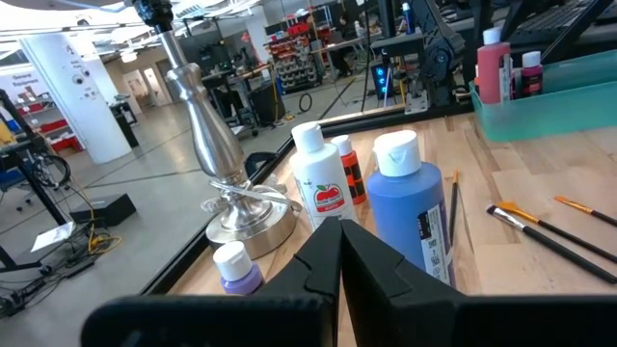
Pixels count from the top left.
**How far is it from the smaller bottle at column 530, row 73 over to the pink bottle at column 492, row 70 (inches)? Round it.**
~3 in

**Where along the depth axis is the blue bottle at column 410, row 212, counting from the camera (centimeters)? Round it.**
~21 cm

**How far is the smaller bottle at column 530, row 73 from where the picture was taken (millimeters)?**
~535 mm

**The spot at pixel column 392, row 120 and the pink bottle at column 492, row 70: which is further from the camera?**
the spot at pixel column 392, row 120

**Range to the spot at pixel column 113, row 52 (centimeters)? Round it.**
~432 cm

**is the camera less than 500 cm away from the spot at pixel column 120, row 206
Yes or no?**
yes

